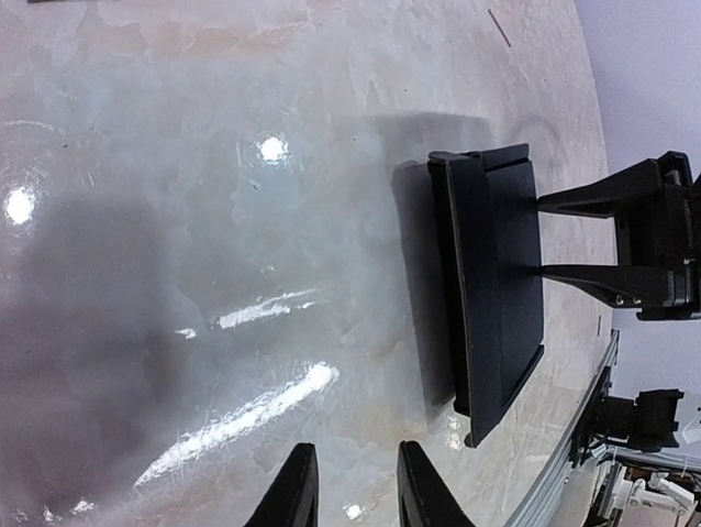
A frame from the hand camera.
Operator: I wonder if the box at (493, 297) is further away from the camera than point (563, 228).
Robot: no
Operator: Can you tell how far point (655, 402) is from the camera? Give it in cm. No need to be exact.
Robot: 41 cm
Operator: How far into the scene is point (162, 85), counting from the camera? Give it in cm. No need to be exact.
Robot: 9 cm
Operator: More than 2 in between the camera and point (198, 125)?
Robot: yes
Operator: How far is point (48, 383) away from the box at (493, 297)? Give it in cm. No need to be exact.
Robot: 17 cm
